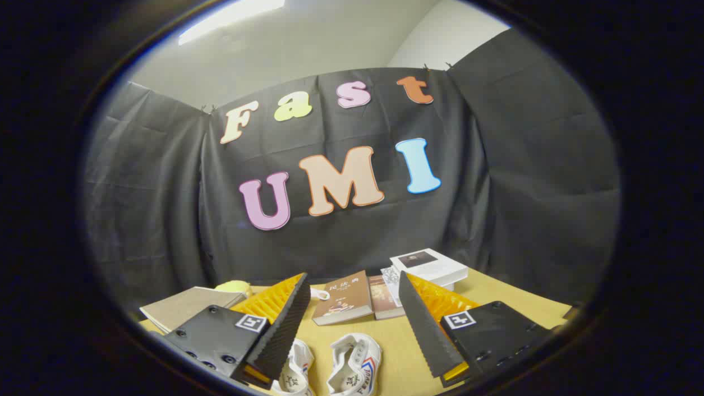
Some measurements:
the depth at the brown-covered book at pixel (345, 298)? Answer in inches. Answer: I'd say 18.5 in.
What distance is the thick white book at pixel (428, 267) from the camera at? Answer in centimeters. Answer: I'd say 47.5 cm.
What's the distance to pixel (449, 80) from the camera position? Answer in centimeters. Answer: 92.6 cm from the camera.
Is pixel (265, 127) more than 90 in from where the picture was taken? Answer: no
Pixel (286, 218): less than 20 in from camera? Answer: no
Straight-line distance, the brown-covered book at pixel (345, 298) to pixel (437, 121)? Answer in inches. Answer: Best guess: 44.5 in.
